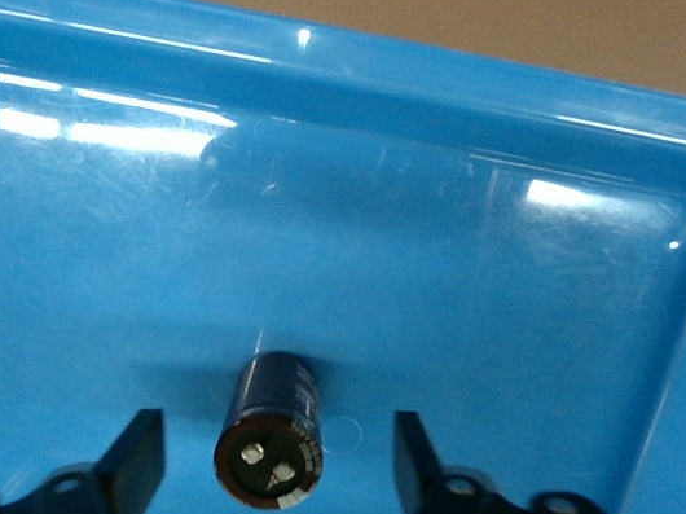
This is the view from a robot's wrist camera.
Q1. distance left right from fingers to the blue tray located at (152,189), in cm?
A1. left: 4.3 cm

Q2. What's the spacing between the jaw tips and the capacitor, in cm?
A2. 2.8 cm

Q3. If the hand keeps moving straight where it points, how far until the fingertips are level with the blue tray, in cm?
A3. 1.2 cm

Q4. For the gripper to line up with the blue tray, what vertical move in the end effector's frame is needed, in cm?
A4. up: 8.5 cm

